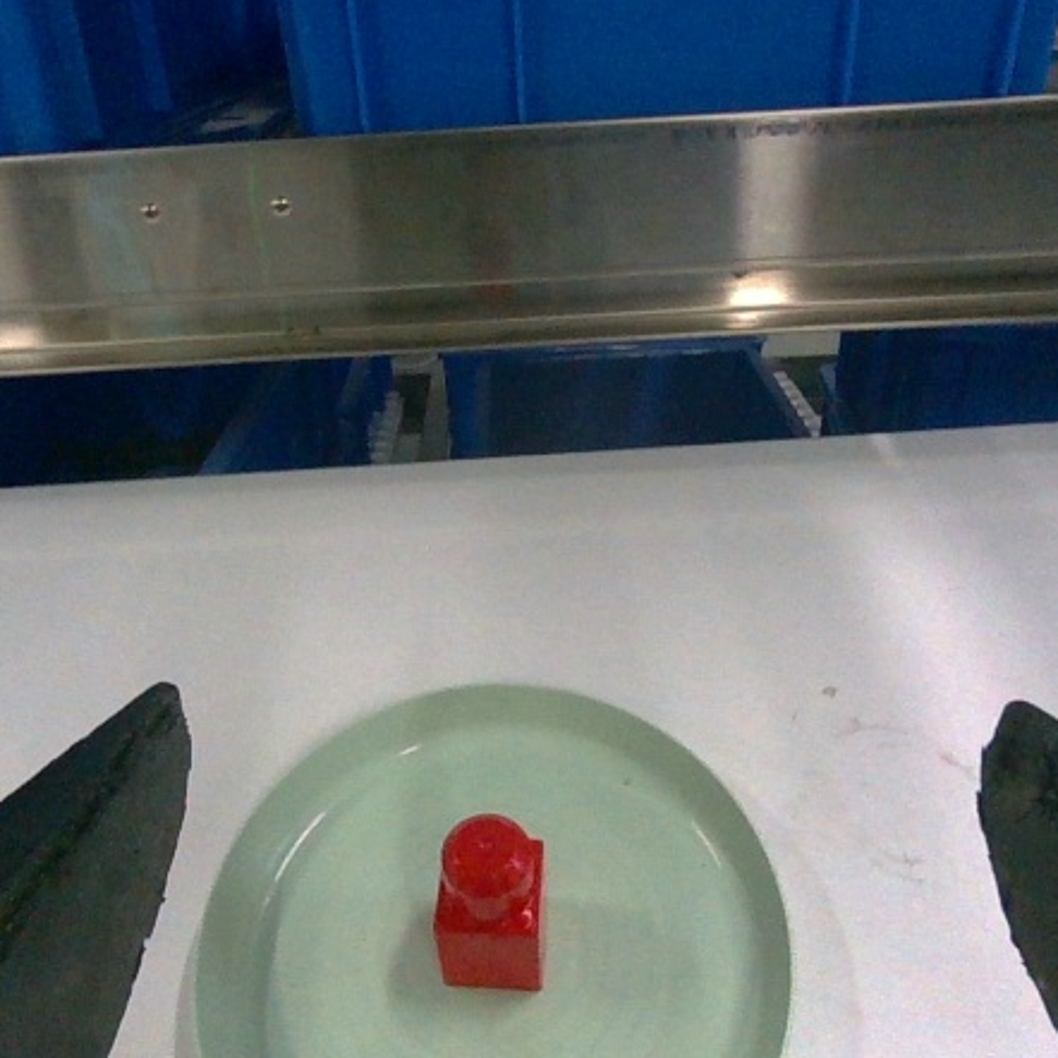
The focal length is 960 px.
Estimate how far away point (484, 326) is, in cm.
45.0
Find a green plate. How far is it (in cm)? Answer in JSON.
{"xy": [673, 867], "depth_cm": 32.4}
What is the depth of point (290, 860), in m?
0.34
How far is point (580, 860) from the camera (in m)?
0.33
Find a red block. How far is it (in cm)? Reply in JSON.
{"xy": [487, 901], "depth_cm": 27.1}
